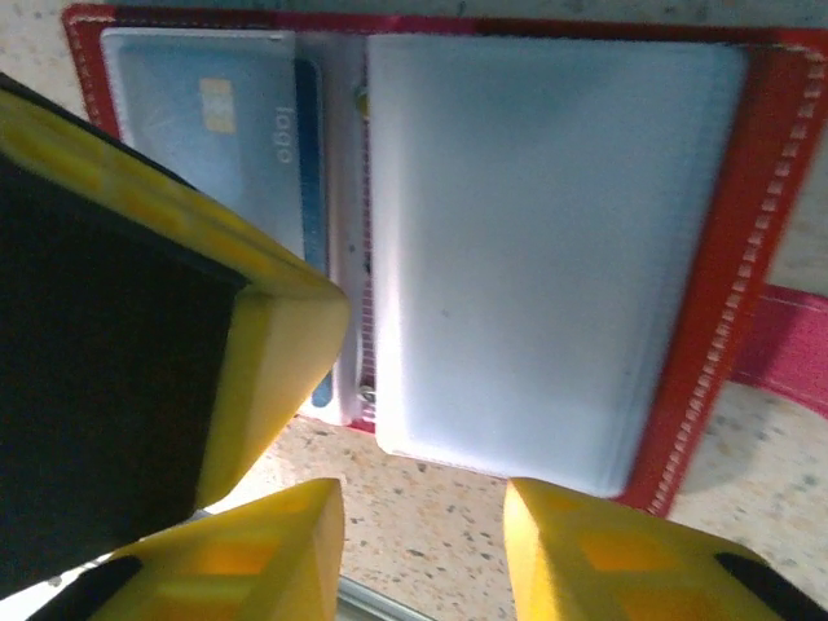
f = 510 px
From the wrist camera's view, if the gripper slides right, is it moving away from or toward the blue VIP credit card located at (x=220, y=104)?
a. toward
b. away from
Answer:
b.
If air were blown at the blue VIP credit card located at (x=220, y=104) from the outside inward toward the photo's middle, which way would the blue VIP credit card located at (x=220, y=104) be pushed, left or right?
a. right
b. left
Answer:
a.
